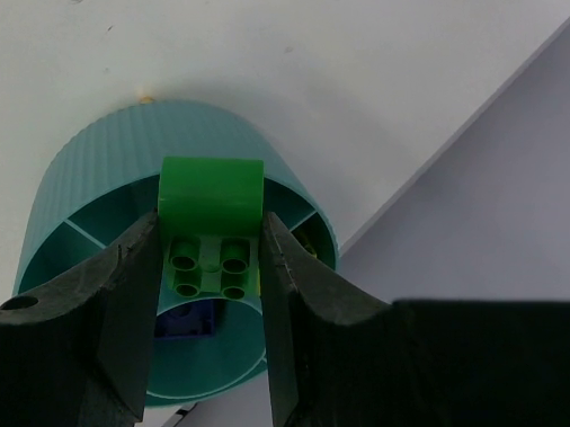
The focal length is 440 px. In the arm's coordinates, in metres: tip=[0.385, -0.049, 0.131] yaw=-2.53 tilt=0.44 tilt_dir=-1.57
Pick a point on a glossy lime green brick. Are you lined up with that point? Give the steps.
Glossy lime green brick: at (211, 197)
Going straight down, the gripper lands at: (210, 219)
Gap right in the picture ≈ -0.001 m
Gap up in the picture ≈ 0.013 m
Picture right, in the arm's axes = (cos(yaw), sin(yaw)) = (cos(-2.53), sin(-2.53)) = (-0.819, -0.574)
Picture up, in the arm's axes = (-sin(yaw), cos(yaw)) = (0.574, -0.819)
Move = gap right · picture right + gap up · picture up = -0.001 · (-0.819, -0.574) + 0.013 · (0.574, -0.819) = (0.008, -0.010) m
Goal = tip + move = (0.385, -0.049) + (0.008, -0.010) = (0.393, -0.059) m
Distance to move = √(0.008² + (-0.010)²) = 0.013 m
Lined up (within 0.02 m)? 0.013 < 0.02, so yes
